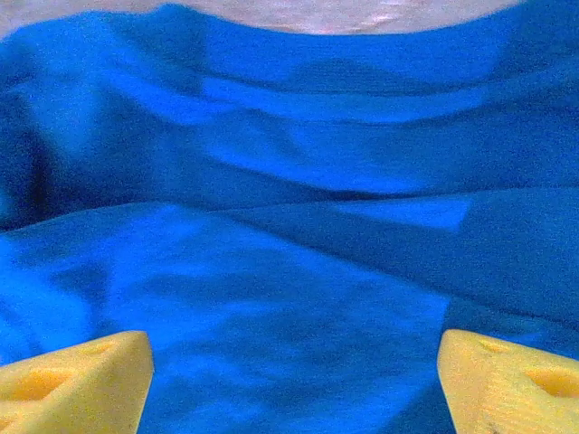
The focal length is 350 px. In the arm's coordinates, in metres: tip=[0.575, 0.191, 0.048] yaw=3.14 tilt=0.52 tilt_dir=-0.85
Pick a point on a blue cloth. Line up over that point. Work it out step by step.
Blue cloth: pixel (290, 205)
Where the gripper would land: (313, 323)
Error right in the picture ≈ -0.008 m
Error up in the picture ≈ 0.037 m
Picture right, in the arm's axes = (cos(yaw), sin(yaw)) = (cos(3.14), sin(3.14)) = (-1.000, 0.002)
Picture up, in the arm's axes = (-sin(yaw), cos(yaw)) = (-0.002, -1.000)
Move = error right × picture right + error up × picture up = -0.008 × (-1.000, 0.002) + 0.037 × (-0.002, -1.000) = (0.008, -0.037) m
Goal = tip + move = (0.575, 0.191) + (0.008, -0.037) = (0.583, 0.154) m
Length of the move = √(0.008² + (-0.037)²) = 0.038 m
Already lined up (within 0.02 m)? 0.038 ≥ 0.02, so no
